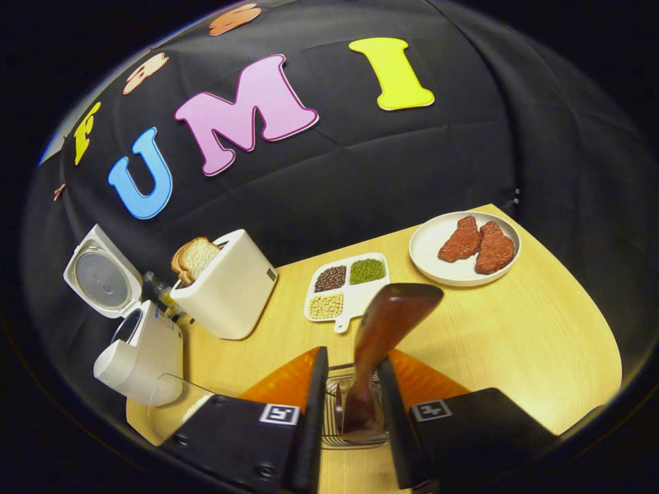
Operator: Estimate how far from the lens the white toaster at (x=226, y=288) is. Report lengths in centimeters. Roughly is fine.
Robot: 37 cm
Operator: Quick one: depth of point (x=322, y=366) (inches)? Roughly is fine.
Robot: 4 in
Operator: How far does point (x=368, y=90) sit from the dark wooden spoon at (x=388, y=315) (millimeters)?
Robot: 550 mm
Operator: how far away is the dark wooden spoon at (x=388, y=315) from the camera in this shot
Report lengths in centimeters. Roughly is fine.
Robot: 9 cm
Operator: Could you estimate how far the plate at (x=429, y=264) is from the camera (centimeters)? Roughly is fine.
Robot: 33 cm
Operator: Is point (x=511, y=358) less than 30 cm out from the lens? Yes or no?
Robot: Yes
